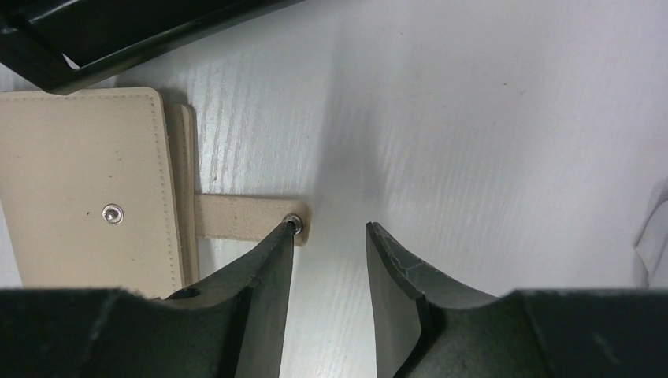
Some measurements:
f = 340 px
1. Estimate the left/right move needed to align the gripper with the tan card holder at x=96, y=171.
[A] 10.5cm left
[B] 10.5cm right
[A]
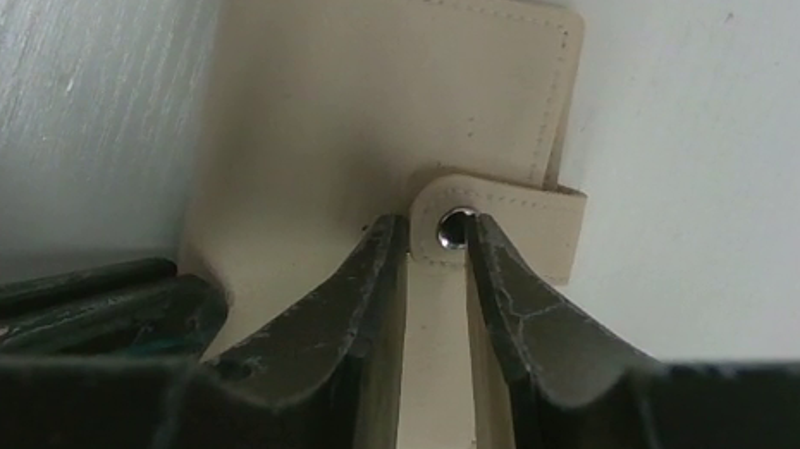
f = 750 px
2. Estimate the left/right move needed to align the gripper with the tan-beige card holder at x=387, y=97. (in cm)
0.9cm left
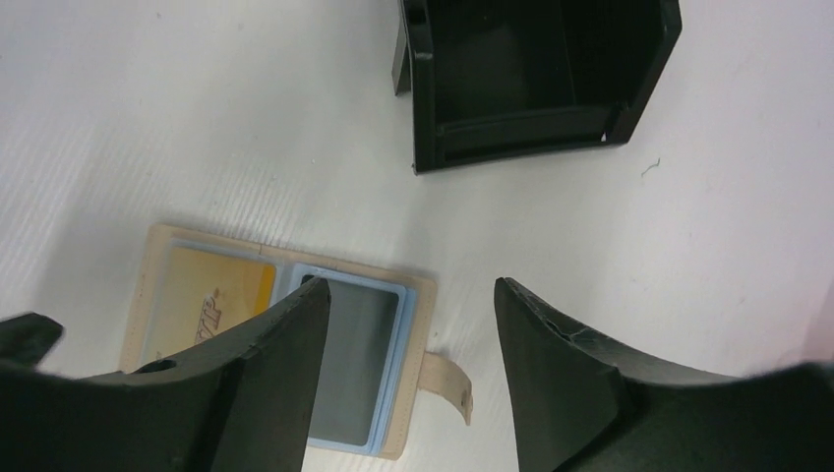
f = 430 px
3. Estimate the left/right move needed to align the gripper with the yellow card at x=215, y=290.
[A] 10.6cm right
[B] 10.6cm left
[B]
